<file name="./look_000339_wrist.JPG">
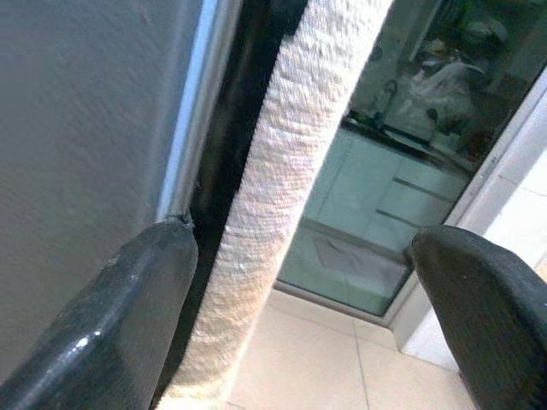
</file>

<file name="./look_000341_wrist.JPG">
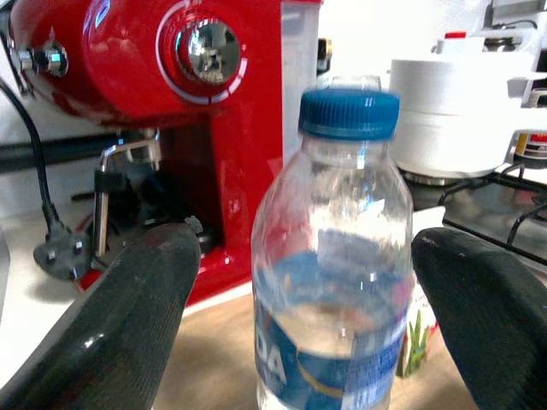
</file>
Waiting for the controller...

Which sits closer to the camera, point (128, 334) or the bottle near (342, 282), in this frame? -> point (128, 334)
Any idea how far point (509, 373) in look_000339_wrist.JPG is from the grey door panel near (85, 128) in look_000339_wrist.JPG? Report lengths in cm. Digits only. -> 10.8
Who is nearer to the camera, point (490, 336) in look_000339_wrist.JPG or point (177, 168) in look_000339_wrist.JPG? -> point (490, 336) in look_000339_wrist.JPG
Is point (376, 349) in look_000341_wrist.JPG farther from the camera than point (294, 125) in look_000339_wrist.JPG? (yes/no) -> Yes
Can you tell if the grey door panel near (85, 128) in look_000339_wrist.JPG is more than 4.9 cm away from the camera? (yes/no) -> Yes
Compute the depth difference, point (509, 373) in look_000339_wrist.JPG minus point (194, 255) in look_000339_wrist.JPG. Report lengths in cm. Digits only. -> -3.8
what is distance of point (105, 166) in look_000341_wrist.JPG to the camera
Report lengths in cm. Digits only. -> 27.5
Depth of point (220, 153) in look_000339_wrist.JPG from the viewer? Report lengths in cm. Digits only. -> 8.9
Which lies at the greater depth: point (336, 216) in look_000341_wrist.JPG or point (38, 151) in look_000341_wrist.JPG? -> point (38, 151) in look_000341_wrist.JPG
